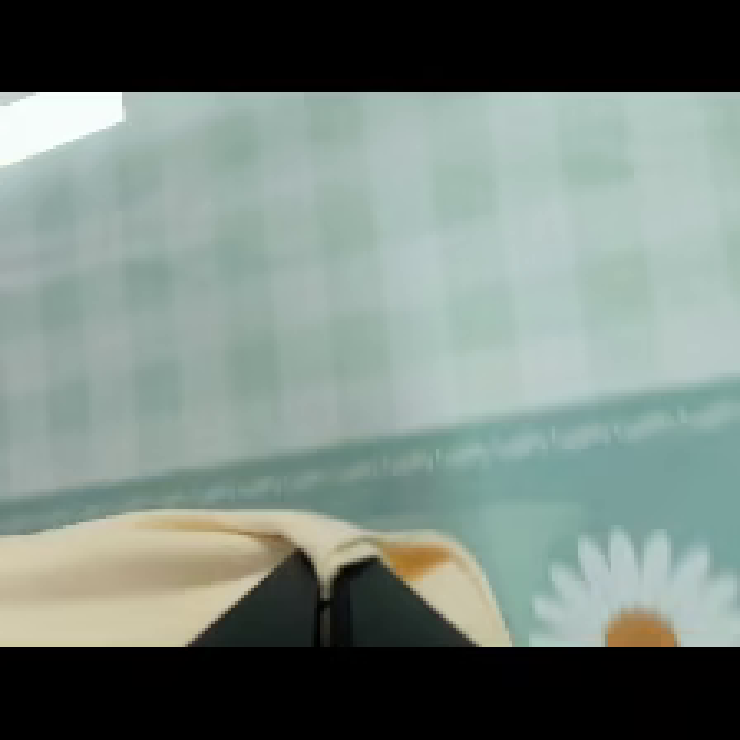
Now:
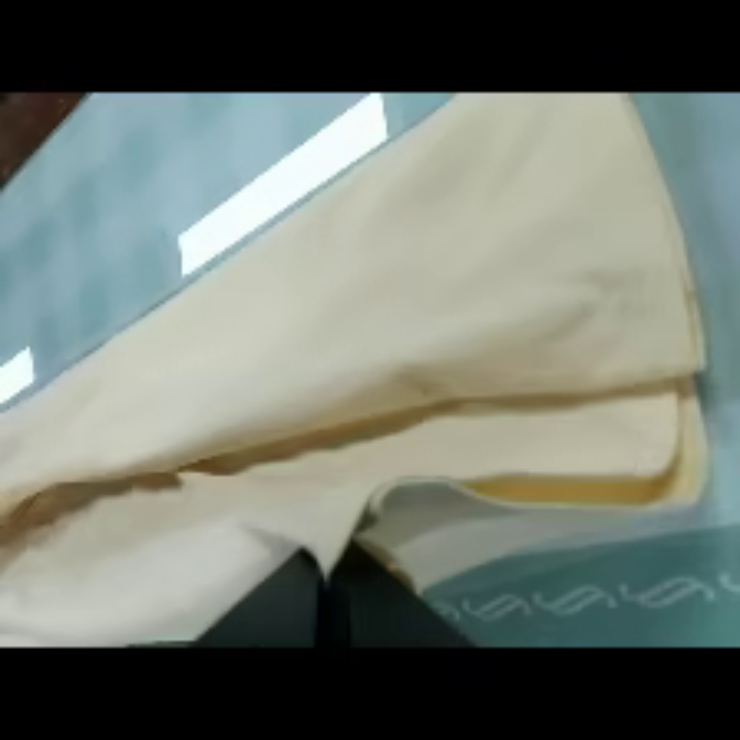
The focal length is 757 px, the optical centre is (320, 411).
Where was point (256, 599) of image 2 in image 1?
on the gripper
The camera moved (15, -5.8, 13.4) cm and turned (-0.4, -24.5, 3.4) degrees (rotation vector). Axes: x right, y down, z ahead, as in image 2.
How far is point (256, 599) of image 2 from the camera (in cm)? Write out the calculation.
In image 1: it moves with the camera, so can't triangulate
Depth by eye ≈ 15.1 cm
